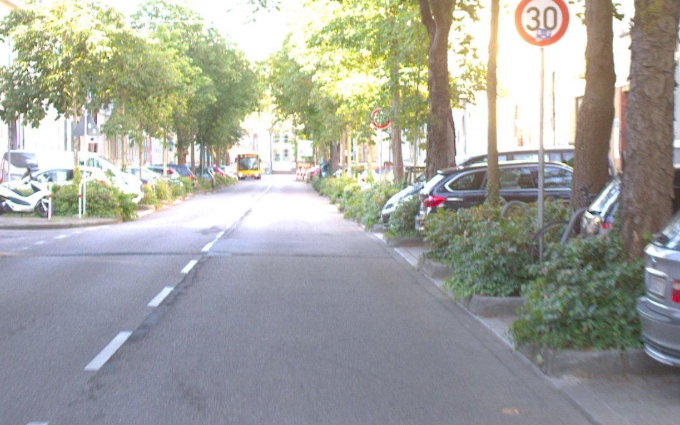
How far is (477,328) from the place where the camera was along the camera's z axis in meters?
18.6

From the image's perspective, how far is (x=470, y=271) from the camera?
2139cm

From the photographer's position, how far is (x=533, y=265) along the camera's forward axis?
19.4m

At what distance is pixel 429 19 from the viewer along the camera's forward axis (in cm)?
4290

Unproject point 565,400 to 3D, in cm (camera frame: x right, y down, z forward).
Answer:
(155, 128, 1314)

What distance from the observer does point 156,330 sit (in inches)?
694

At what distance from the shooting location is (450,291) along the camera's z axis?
23843mm

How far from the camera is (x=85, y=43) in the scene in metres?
53.4

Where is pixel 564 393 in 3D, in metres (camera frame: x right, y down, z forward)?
(1.58, 1.26, 13.47)

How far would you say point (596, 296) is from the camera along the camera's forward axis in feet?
46.0

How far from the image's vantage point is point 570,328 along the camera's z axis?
14.0 meters
